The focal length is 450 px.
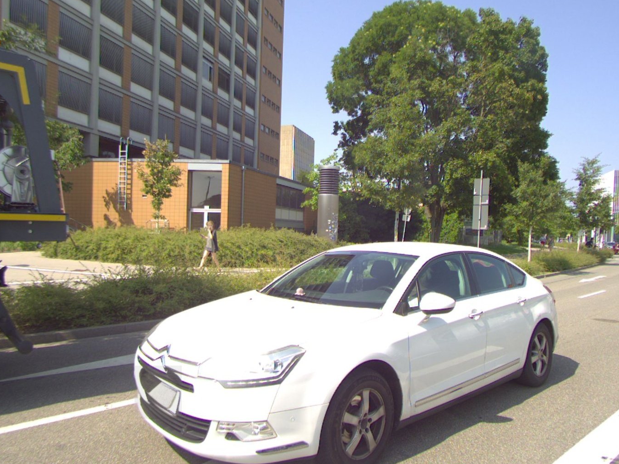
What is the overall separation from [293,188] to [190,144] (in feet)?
46.8

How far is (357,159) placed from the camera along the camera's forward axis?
1353 centimetres

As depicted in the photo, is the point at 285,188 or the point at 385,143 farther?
the point at 285,188

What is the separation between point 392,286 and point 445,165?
1249 inches

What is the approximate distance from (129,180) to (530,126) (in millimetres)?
25467

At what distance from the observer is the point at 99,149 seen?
3562 cm

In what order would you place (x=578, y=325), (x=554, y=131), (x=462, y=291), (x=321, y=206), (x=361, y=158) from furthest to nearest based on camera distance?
(x=554, y=131) → (x=321, y=206) → (x=361, y=158) → (x=578, y=325) → (x=462, y=291)

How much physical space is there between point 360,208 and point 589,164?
1940 cm

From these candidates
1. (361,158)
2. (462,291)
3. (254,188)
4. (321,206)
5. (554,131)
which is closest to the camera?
(462,291)

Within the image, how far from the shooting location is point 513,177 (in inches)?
1243

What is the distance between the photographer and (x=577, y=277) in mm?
19140

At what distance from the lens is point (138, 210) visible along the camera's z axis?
85.6 ft

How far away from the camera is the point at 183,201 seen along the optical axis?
25519 millimetres

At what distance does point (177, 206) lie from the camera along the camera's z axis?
2558cm

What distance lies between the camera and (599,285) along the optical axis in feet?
52.7

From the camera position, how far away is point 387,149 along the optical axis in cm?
1399

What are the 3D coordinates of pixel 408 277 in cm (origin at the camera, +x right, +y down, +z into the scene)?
(77, 34, 361)

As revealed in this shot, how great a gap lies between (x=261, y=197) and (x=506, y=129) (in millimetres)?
20800

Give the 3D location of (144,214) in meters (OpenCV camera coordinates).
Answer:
(-9.61, -0.96, 25.99)

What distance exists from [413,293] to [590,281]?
54.3ft

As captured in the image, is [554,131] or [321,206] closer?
[321,206]

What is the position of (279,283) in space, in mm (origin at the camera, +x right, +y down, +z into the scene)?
(-304, 494, 4469)

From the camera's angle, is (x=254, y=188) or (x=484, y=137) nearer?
(x=254, y=188)
